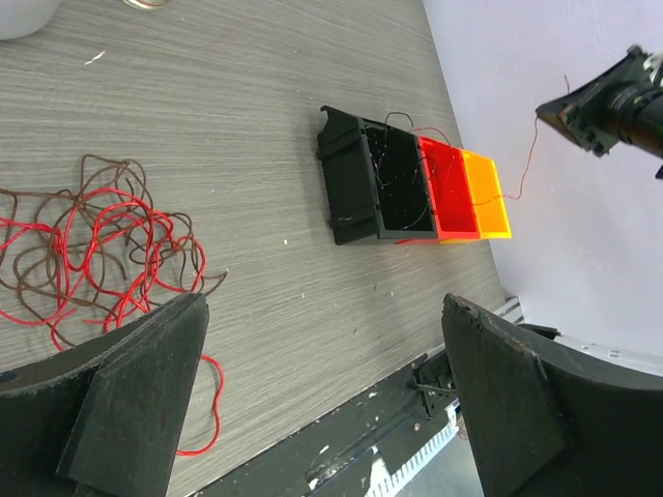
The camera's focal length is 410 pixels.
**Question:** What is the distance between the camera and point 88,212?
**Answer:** Along the camera's viewing axis, point 88,212 is 12 in out.

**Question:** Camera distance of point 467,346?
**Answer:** Point 467,346 appears at a camera distance of 5 in.

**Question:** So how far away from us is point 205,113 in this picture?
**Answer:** Along the camera's viewing axis, point 205,113 is 16 in out.

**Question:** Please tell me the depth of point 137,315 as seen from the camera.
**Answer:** Point 137,315 has a depth from the camera of 13 in.

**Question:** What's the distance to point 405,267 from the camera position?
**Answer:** Along the camera's viewing axis, point 405,267 is 23 in out.

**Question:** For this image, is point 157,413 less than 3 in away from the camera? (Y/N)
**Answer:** N.

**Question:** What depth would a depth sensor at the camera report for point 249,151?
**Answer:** Measured from the camera, point 249,151 is 17 in away.

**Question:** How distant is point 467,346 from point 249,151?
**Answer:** Taking depth into account, point 249,151 and point 467,346 are 14 in apart.

